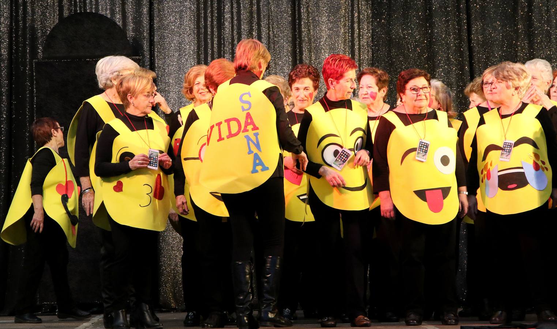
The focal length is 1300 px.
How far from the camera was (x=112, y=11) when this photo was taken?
11.3m

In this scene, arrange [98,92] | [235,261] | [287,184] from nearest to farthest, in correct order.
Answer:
[235,261] < [287,184] < [98,92]

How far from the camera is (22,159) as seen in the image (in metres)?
11.2

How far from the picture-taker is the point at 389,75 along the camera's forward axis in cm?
1131

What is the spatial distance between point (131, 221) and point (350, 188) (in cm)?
126

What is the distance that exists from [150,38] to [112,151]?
13.1ft

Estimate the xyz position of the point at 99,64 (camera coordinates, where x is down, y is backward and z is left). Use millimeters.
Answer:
(-663, -8594, 1188)

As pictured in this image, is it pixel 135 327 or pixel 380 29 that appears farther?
pixel 380 29

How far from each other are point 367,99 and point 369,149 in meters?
1.04

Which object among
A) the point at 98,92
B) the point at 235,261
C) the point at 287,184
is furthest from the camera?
the point at 98,92

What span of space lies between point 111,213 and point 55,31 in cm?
383

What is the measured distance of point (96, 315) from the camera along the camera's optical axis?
10086 millimetres

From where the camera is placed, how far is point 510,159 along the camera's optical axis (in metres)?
7.50

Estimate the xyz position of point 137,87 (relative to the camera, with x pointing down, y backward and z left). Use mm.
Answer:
(-441, -7418, 806)

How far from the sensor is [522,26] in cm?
1137

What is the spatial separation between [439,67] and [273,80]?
241 cm

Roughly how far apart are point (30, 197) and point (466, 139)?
3.34m

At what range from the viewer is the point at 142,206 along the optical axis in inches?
289

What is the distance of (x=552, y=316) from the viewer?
726 cm

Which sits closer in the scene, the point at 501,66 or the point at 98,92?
the point at 501,66

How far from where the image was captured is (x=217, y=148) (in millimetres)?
6691

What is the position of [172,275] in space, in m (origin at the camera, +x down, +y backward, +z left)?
(0.95, -11.16, 0.92)
